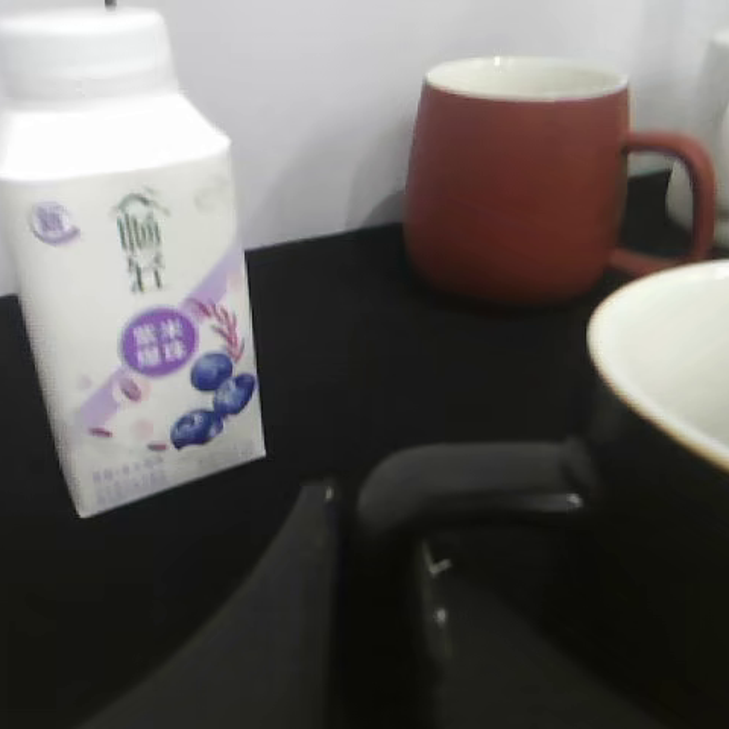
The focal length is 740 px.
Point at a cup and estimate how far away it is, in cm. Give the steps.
Location: (518, 170)
Edge pixels: (409, 175), (714, 189)
Size in the image = √((714 − 409)² + (189 − 175)²) = 305 px
True size ≈ 11.3 cm
Depth = focal length × true size ÷ size in the image = 740 × 11.3 ÷ 305 = 27.4 cm
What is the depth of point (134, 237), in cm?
17.7
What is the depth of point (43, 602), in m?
0.178
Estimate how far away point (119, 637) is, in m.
0.169
